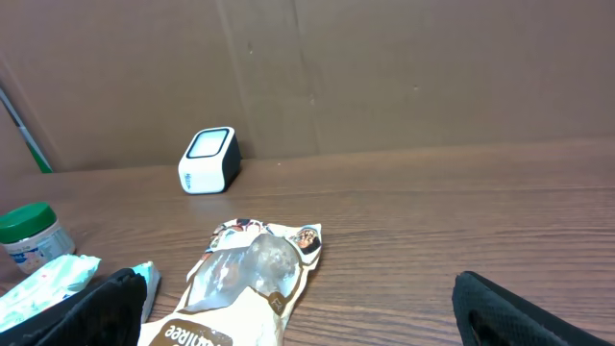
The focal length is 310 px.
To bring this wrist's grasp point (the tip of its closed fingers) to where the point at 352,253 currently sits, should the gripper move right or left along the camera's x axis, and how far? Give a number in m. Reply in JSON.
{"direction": "right", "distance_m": 0.056}

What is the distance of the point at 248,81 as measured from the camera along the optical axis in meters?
0.620

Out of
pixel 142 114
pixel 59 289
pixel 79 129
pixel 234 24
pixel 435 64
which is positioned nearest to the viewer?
pixel 59 289

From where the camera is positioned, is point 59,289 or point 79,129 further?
point 79,129

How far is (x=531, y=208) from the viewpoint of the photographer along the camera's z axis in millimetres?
383

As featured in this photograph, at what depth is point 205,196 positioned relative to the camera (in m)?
0.571

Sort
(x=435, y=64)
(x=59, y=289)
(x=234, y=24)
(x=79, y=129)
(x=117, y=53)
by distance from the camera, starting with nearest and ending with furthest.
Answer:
(x=59, y=289), (x=435, y=64), (x=234, y=24), (x=117, y=53), (x=79, y=129)

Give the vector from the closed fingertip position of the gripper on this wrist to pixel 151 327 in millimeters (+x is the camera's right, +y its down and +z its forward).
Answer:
(-137, 104, 182)

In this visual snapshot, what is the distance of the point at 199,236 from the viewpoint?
1.499 feet

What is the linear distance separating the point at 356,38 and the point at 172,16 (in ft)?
1.174

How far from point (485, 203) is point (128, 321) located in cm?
43.0

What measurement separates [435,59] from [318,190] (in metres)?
0.294

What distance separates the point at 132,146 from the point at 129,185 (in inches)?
5.64

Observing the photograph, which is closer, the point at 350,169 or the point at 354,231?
the point at 354,231

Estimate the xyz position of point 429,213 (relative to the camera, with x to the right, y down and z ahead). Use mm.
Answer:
(164, 56, 410)

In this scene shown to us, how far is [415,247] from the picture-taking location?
0.358 m

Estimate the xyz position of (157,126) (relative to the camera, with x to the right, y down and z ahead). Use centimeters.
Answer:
(-34.9, -10.7, 73.4)

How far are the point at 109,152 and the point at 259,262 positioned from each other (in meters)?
0.687

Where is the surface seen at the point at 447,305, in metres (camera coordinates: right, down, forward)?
(0.131, 0.123, 0.284)

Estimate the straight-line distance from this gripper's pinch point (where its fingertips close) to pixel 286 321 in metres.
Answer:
0.231

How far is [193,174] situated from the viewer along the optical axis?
56.4cm

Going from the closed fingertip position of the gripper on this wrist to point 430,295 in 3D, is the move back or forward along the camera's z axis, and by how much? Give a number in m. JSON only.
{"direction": "forward", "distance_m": 0.202}

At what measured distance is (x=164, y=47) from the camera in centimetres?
63.3

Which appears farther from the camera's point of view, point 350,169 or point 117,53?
point 117,53

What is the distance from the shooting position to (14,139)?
0.885 meters

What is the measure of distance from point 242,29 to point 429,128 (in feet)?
1.278

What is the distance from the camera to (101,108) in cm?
75.4
